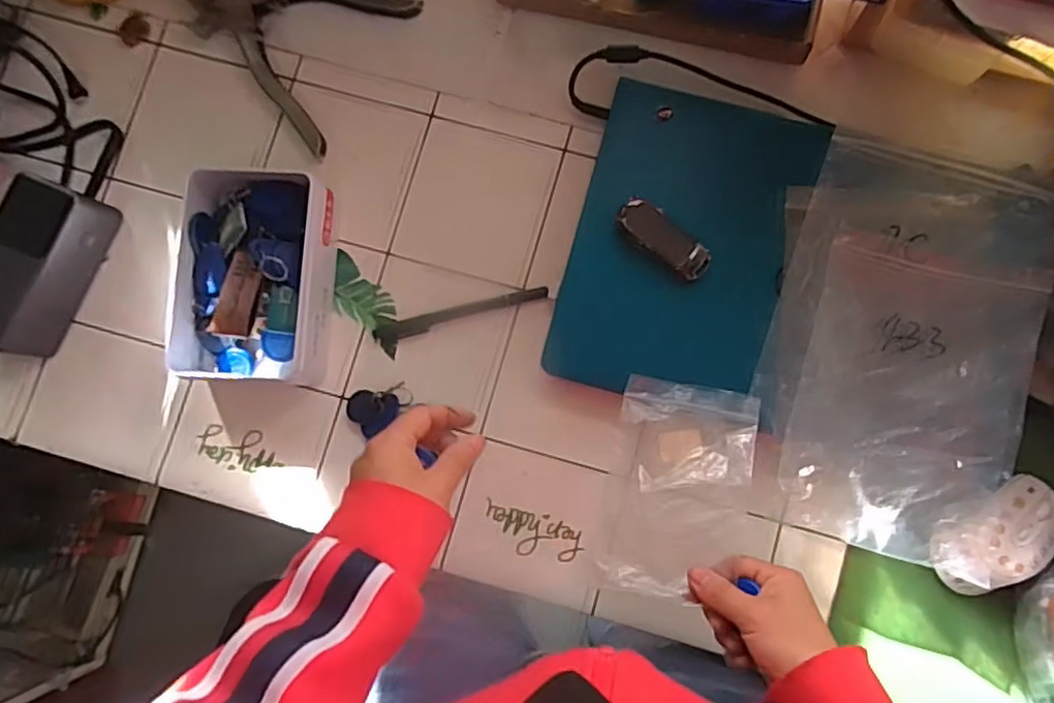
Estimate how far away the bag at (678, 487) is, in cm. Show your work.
Edge pixels: (698, 387), (664, 598)
True span ≈ 14.7 cm
Span in pixels = √((698 − 664)² + (598 − 387)²) = 214 px
Focal length ≈ 650 px
Depth = focal length × true span / span in pixels = 650 × 14.7 / 214 = 44.6 cm
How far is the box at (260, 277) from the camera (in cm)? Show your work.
Edge pixels: (249, 171), (249, 378)
True span ≈ 15.6 cm
Span in pixels = 378 − 171 = 207 px
Depth = focal length × true span / span in pixels = 650 × 15.6 / 207 = 49.0 cm
